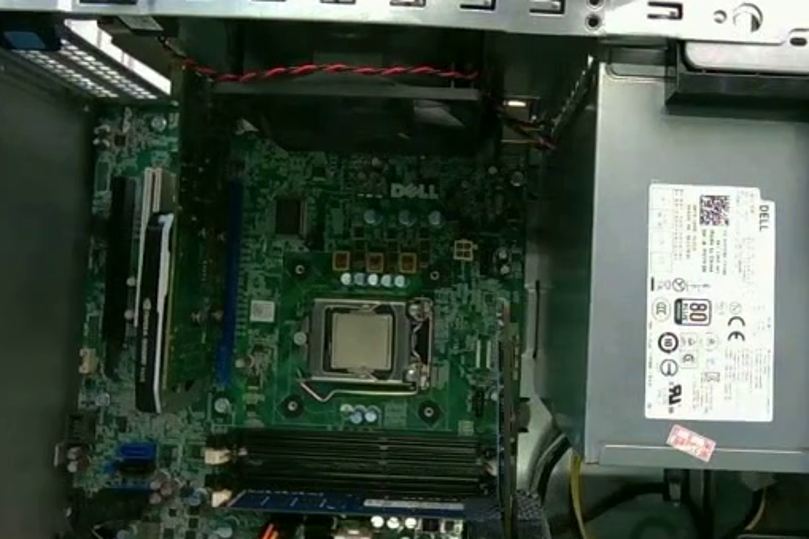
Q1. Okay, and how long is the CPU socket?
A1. ~6.5 centimetres.

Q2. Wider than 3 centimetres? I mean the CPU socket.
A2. Yes.

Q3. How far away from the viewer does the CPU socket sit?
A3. ~34.2 centimetres.

